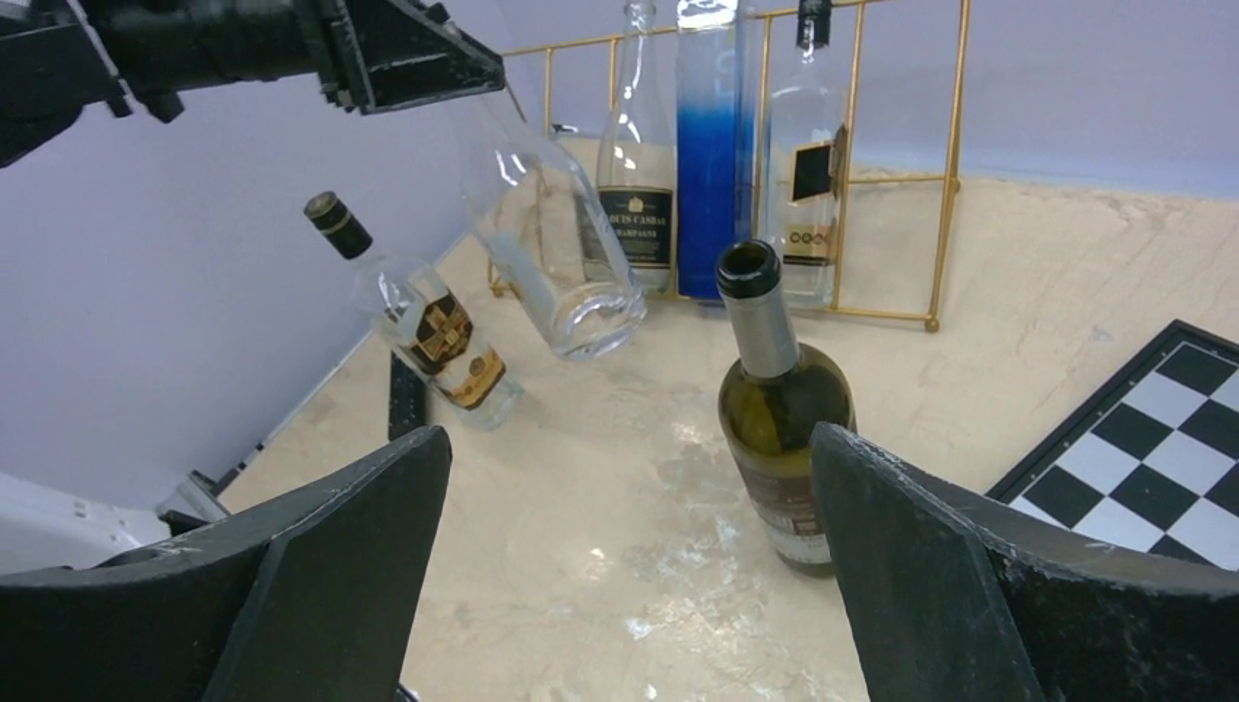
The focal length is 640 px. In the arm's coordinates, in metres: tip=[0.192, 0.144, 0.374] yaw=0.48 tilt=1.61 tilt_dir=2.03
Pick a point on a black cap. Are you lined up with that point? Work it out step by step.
Black cap: at (341, 227)
Spot straight below the gripper: below the image
Offset right in the image ≈ -0.261 m
Offset up in the image ≈ 0.340 m
Image right, in the arm's axes = (cos(yaw), sin(yaw)) = (cos(0.48), sin(0.48)) = (0.887, 0.462)
Image up, in the arm's axes = (-sin(yaw), cos(yaw)) = (-0.462, 0.887)
Move = offset right × image right + offset up × image up = -0.261 × (0.887, 0.462) + 0.340 × (-0.462, 0.887) = (-0.389, 0.181) m
Goal = tip + move = (0.192, 0.144) + (-0.389, 0.181) = (-0.197, 0.325) m
Length of the move = √((-0.389)² + 0.181²) = 0.429 m
Lined up (within 0.02 m)? 0.429 ≥ 0.02, so no
